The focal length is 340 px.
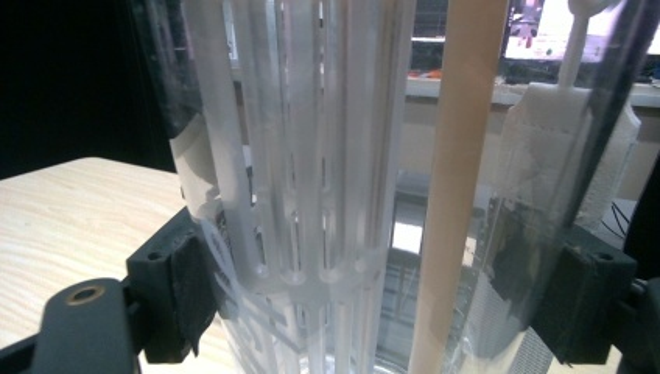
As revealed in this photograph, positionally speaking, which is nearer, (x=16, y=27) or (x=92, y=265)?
(x=92, y=265)

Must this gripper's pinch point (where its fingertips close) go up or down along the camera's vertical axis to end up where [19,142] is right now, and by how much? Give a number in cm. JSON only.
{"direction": "up", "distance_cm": 13.7}

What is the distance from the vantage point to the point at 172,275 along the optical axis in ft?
0.222

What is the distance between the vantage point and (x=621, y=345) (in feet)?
0.211

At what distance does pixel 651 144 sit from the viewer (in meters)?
1.252

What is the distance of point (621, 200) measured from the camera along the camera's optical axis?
4.440ft

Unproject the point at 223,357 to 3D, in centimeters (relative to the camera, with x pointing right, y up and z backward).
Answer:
(-7.8, -12.5, -24.7)

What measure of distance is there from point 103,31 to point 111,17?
2.47 inches

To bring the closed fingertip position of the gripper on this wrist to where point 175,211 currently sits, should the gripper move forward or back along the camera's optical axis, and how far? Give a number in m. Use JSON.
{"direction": "forward", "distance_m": 0.340}

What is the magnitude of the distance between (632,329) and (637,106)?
162.7 centimetres

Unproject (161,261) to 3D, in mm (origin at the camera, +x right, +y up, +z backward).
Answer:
(-33, -14, -65)

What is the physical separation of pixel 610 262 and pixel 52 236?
49.6 centimetres

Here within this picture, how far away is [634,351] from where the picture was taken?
6.2cm

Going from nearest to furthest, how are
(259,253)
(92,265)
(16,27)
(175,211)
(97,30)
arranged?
(259,253), (92,265), (175,211), (16,27), (97,30)

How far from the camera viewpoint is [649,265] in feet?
3.616

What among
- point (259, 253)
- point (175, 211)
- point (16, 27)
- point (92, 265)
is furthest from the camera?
point (16, 27)

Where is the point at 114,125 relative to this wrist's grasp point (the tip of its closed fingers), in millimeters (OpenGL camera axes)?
(-819, 237, -1155)

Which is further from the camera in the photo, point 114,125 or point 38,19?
point 114,125

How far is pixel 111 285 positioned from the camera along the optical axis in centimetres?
6.4

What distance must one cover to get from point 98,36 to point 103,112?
259mm

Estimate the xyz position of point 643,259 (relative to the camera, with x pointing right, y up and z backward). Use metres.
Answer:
(1.034, -0.239, -1.106)

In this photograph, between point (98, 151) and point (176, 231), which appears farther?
point (98, 151)

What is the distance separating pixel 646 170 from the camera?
1283 mm

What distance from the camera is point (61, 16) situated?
3.440 feet

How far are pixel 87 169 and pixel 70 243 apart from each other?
0.855 ft

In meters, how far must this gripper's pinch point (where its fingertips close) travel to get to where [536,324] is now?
0.058
